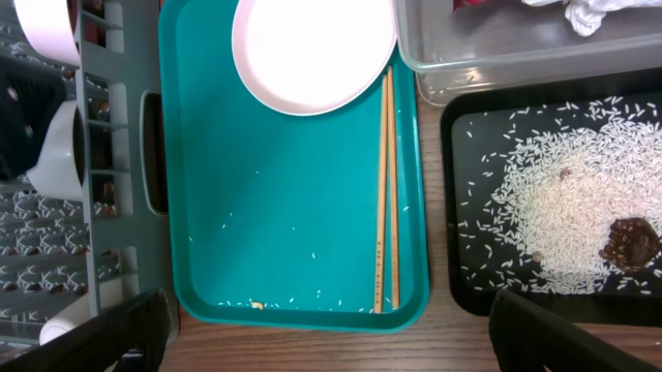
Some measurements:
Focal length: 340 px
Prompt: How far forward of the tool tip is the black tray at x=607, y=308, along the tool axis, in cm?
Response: Around 13.5 cm

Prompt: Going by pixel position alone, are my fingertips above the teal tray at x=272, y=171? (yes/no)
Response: No

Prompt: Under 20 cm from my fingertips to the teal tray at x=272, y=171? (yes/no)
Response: No

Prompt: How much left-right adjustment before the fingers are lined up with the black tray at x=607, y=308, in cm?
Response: Right by 22.8 cm

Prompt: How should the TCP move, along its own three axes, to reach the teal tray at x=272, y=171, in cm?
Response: Left by 6.5 cm, down by 7.2 cm, forward by 27.9 cm

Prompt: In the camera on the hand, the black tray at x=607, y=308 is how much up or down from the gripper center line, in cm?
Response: Down by 13.4 cm

